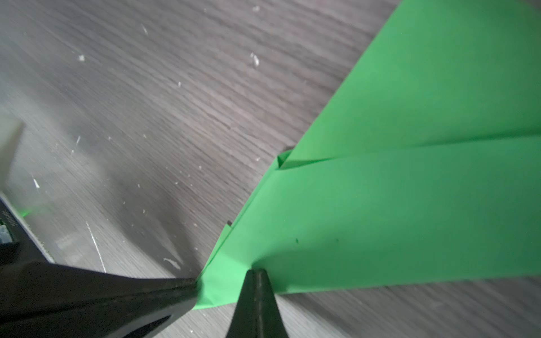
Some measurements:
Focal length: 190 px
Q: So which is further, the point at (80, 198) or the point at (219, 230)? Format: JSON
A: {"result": "point at (80, 198)"}
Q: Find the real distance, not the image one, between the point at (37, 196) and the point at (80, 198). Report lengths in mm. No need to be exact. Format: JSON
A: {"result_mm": 107}
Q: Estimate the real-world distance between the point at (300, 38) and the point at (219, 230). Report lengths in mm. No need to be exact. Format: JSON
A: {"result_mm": 88}
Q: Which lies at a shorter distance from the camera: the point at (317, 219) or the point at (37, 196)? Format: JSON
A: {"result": "point at (317, 219)"}
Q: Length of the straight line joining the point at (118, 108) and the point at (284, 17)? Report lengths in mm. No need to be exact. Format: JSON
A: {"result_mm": 105}
